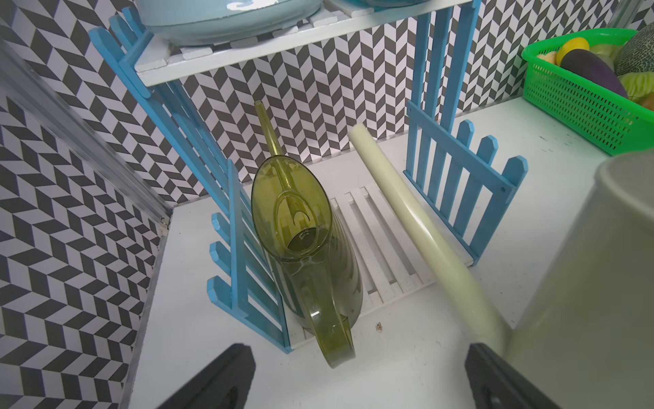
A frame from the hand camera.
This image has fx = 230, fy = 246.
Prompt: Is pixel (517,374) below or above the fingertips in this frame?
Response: Below.

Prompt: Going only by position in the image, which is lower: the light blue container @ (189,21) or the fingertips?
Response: The fingertips.

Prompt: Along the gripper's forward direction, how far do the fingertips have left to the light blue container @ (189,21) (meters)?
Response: 0.090 meters.

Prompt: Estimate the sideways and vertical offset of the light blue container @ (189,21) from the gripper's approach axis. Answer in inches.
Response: Left 3.2 inches / up 4.7 inches.

